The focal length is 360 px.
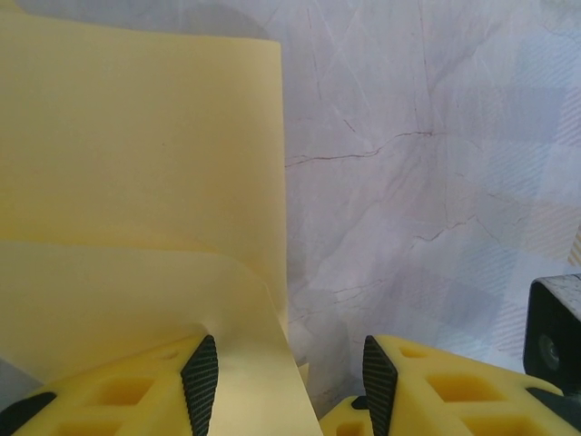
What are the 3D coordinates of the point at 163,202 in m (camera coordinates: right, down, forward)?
(-0.026, -0.004, 0.075)

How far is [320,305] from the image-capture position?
12.3 centimetres

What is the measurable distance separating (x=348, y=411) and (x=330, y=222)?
0.074 meters

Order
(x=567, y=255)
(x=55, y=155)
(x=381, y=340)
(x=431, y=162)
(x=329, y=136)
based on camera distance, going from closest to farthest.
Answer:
1. (x=55, y=155)
2. (x=381, y=340)
3. (x=329, y=136)
4. (x=431, y=162)
5. (x=567, y=255)

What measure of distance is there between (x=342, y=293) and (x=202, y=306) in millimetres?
59

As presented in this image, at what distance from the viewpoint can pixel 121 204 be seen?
6.9 centimetres

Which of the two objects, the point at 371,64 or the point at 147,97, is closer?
the point at 147,97

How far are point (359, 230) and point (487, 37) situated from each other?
0.357 ft

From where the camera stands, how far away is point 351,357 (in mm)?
148

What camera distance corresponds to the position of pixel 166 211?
76 millimetres

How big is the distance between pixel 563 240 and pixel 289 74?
476 mm

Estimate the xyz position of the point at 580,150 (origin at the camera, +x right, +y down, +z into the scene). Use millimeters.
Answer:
(297, -69, 355)

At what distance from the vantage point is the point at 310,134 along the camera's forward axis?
99mm

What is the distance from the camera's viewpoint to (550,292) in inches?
3.78

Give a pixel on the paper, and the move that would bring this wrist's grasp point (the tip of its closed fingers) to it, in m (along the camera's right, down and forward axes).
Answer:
(137, 182), offset (-0.030, -0.043, -0.022)

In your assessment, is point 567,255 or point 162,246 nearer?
point 162,246

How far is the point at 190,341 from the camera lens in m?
0.084

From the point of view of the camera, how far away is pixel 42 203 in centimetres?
6.1
